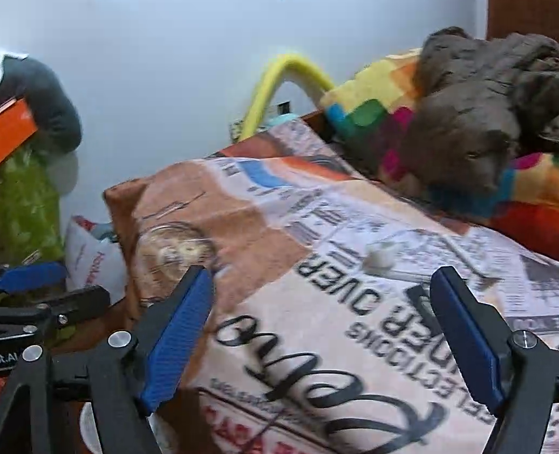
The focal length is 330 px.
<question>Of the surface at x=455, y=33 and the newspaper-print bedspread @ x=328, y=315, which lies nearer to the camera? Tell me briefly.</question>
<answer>The newspaper-print bedspread @ x=328, y=315 is the nearer one.</answer>
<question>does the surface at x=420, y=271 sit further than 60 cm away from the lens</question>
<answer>Nope</answer>
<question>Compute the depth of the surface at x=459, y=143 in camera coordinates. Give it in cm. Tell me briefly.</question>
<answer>Close to 41.2 cm.</answer>
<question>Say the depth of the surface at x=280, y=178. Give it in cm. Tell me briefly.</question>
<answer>That's 60.2 cm.</answer>
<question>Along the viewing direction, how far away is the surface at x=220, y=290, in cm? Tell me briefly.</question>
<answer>42.8 cm.</answer>
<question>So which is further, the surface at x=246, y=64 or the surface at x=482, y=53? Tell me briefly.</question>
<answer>The surface at x=246, y=64, it's more distant.</answer>
